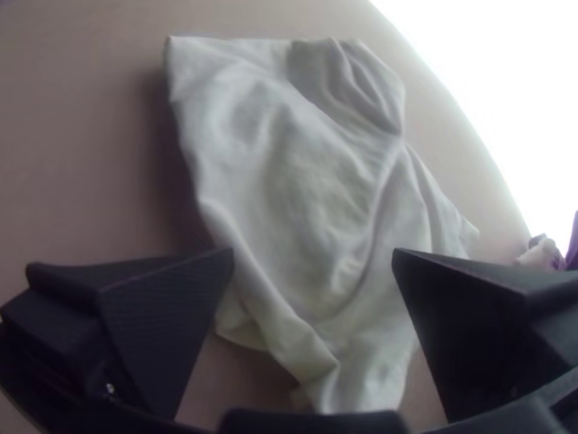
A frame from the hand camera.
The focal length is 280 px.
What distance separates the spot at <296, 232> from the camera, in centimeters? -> 15.1 centimeters
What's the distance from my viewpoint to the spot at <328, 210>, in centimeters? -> 16.0 centimeters
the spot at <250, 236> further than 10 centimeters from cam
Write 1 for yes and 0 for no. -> 1
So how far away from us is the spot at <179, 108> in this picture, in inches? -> 6.0 inches
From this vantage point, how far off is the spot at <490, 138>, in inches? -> 15.3 inches
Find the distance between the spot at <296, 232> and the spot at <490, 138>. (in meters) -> 0.455 meters
